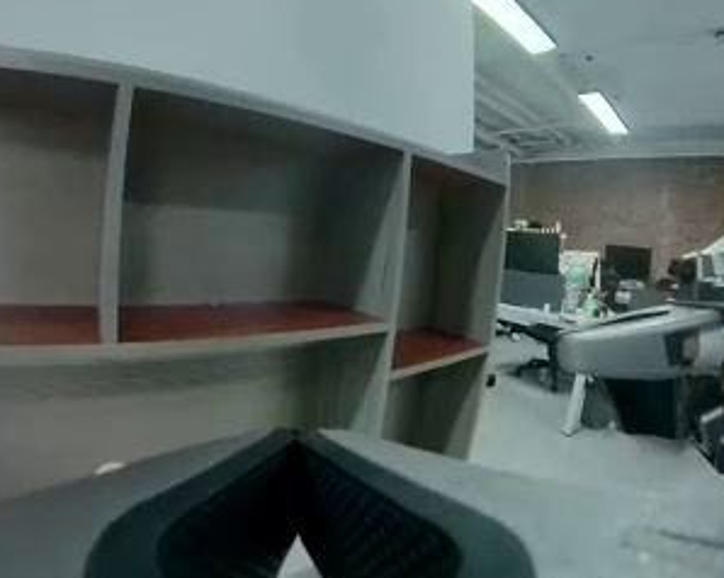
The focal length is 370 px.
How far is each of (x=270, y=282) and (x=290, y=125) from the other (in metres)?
0.21

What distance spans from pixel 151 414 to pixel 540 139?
211.71 inches

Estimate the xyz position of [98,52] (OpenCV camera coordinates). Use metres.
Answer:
(-0.269, -0.249, 0.271)

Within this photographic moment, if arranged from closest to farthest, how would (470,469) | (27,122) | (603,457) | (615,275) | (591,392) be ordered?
(470,469), (27,122), (603,457), (591,392), (615,275)

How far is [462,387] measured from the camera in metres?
0.66

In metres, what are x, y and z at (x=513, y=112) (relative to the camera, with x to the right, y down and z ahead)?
(1.770, -1.926, 3.803)

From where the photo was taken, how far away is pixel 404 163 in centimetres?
41.7

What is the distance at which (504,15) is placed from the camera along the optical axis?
1.67 m

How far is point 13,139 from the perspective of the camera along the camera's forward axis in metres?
0.24

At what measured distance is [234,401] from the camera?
463 millimetres

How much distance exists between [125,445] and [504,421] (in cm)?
250.7

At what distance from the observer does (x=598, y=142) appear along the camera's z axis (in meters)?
4.43

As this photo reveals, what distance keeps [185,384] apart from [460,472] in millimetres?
415

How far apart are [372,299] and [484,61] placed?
3402 millimetres

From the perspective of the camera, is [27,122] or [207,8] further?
[207,8]

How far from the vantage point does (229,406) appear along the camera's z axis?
0.46 metres

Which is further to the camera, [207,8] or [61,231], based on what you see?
[207,8]

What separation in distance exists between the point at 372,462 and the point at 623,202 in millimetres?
5625

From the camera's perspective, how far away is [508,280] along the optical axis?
2609 millimetres

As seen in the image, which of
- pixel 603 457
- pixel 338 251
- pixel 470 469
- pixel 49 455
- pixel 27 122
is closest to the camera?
pixel 470 469

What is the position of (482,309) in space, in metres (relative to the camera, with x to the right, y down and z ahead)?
(0.206, 0.037, 0.632)

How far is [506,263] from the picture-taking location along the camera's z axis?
267.0 centimetres
